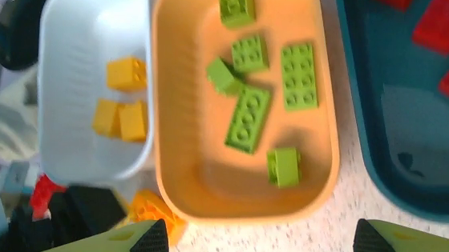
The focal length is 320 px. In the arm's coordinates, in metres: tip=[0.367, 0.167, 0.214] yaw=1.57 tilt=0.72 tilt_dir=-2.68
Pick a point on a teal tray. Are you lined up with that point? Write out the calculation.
Teal tray: pixel (415, 165)
Spot straight below the gripper: (344, 194)
Error right in the image ≈ 0.060 m
Error up in the image ≈ 0.024 m
Image right, in the arm's axes = (cos(yaw), sin(yaw)) = (cos(1.57), sin(1.57)) = (0.001, 1.000)
Image up, in the arm's axes = (-sin(yaw), cos(yaw)) = (-1.000, 0.001)
Move = error right × image right + error up × image up = 0.060 × (0.001, 1.000) + 0.024 × (-1.000, 0.001) = (-0.024, 0.060) m
New position = tip + move = (0.367, 0.167) + (-0.024, 0.060) = (0.343, 0.227) m
Distance to move = √((-0.024)² + 0.060²) = 0.065 m
Lined up (within 0.02 m)? 0.065 ≥ 0.02, so no
